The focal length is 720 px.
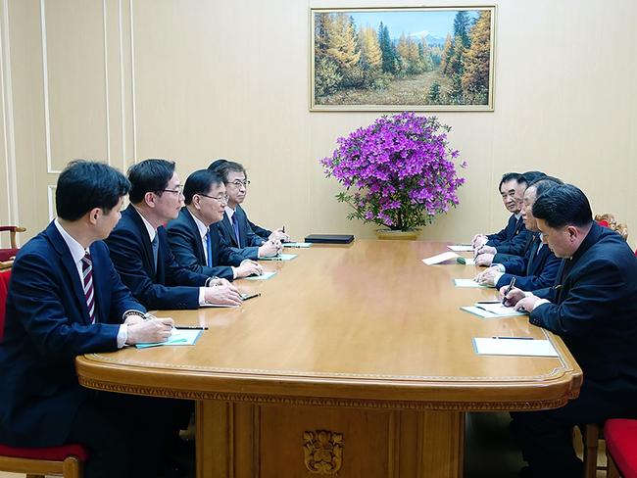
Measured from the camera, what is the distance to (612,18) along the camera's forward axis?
736 centimetres

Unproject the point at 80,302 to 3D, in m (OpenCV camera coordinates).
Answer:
(-0.80, 0.21, 2.44)

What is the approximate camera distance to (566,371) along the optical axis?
2082mm

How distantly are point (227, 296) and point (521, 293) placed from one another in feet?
4.04

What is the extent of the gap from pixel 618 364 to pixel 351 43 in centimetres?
580

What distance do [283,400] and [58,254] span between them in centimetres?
92

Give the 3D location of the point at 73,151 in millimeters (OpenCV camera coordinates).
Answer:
(-2783, -994, 8195)

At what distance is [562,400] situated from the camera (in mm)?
1982

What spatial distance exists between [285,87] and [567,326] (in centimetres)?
579

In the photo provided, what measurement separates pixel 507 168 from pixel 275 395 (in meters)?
6.13

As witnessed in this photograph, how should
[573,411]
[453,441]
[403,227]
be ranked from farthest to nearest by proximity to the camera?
[403,227] > [573,411] > [453,441]

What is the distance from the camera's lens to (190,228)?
3982 mm

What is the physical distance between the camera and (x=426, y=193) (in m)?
7.01

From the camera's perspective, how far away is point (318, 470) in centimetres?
230

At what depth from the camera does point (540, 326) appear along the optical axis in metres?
2.69

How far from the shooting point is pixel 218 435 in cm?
235

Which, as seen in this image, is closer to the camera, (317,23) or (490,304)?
(490,304)

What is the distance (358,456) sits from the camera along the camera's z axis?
2.29 m

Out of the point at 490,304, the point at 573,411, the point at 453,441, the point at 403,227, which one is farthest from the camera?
the point at 403,227

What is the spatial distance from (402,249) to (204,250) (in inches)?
73.3

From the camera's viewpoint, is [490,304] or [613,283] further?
[490,304]

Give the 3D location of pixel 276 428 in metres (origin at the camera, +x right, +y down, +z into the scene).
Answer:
(-0.13, 0.61, 2.32)
